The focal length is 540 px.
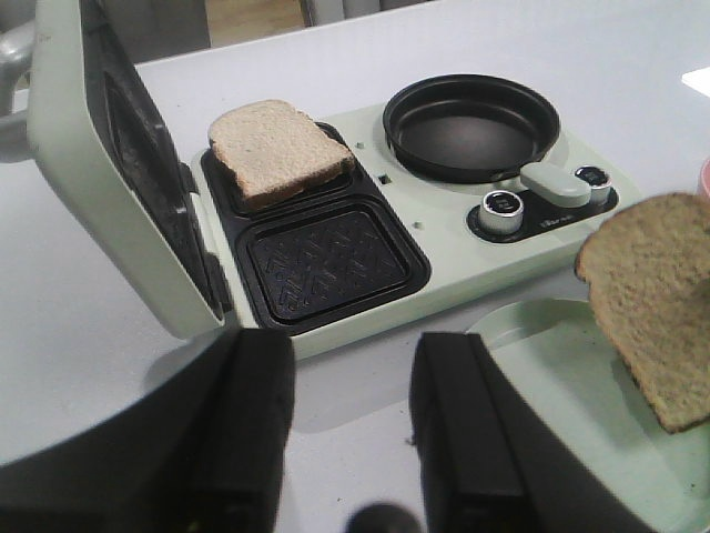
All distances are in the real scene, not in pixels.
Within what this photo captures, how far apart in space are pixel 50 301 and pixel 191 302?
0.248 meters

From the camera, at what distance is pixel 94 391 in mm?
417

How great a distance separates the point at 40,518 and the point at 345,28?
0.882 meters

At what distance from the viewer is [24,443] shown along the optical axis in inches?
15.31

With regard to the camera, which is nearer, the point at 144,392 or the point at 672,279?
the point at 672,279

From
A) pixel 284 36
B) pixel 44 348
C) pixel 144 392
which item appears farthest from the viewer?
pixel 284 36

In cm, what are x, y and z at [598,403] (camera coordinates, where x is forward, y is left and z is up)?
(38.6, -17.1, -11.4)

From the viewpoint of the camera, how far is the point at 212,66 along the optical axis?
78.6cm

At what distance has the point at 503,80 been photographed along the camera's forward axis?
1.890 ft

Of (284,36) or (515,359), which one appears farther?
(284,36)

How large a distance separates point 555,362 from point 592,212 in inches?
5.03

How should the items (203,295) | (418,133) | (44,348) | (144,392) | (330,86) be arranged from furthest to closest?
(330,86), (418,133), (44,348), (144,392), (203,295)

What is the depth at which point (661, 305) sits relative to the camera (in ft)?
1.094

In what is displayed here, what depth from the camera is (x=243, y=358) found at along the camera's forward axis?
10.4 centimetres

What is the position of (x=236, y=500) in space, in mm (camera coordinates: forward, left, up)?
(73, 16, -34)

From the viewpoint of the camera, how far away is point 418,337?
43.6cm

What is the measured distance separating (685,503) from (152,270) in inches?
13.53

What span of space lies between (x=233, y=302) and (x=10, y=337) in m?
0.209

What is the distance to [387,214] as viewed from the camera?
1.510 feet

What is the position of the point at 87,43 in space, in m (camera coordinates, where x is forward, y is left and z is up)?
(0.299, 0.147, 0.108)

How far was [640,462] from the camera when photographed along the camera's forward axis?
0.355m

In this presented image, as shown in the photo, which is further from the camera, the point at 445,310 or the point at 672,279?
the point at 445,310

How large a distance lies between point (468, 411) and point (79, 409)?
1.316ft
